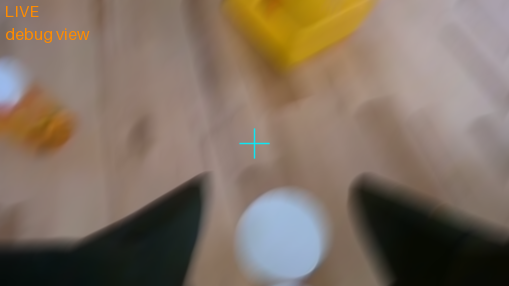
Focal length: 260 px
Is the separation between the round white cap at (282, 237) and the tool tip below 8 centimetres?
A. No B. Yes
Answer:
B
